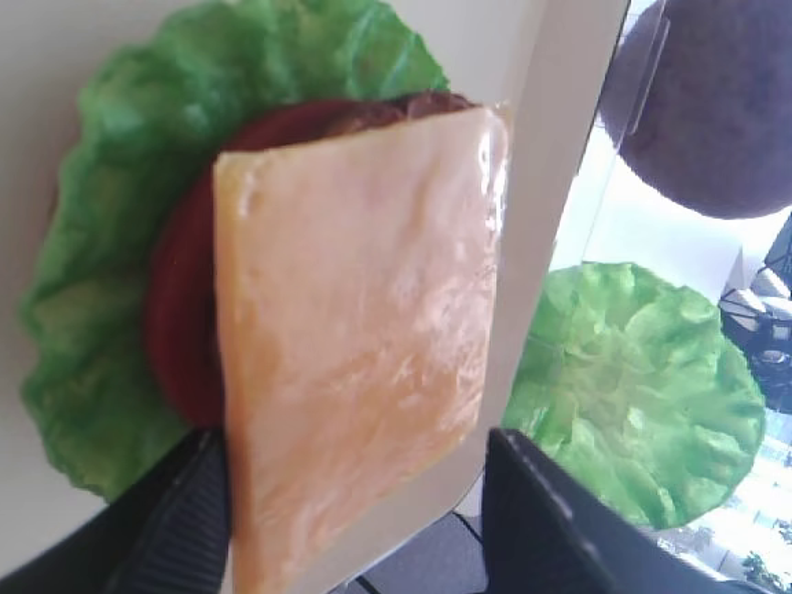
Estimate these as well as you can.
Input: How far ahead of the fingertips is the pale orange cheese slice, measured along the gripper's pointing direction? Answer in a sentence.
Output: Measured along the approach axis, the fingertips are short of the pale orange cheese slice by 1.1 cm.
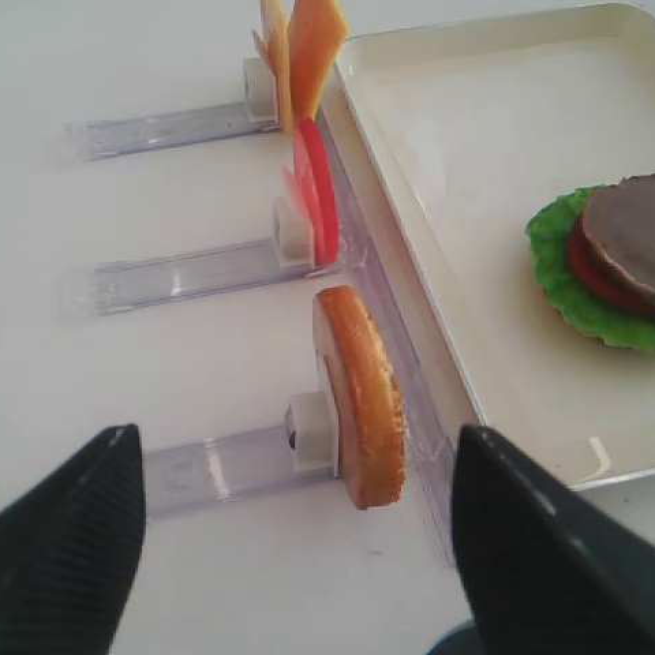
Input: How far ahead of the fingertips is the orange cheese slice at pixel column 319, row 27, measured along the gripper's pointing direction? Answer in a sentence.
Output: Measured along the approach axis, the fingertips are short of the orange cheese slice at pixel column 319, row 27 by 35.5 cm.
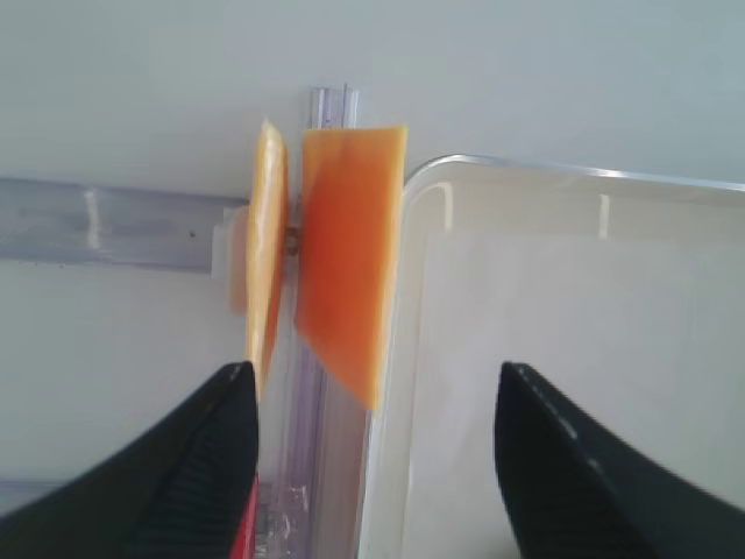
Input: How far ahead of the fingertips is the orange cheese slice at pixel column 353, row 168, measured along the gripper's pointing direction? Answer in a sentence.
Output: Measured along the approach axis, the fingertips are short of the orange cheese slice at pixel column 353, row 168 by 8.4 cm.
